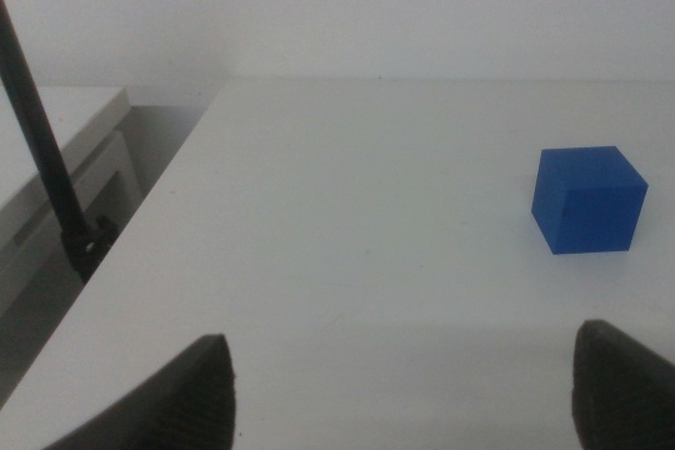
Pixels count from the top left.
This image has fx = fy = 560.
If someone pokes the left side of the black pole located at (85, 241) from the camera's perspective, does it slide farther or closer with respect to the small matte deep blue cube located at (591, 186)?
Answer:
closer
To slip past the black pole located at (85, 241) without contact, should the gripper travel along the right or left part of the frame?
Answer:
right
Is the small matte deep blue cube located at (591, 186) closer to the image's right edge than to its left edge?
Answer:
yes
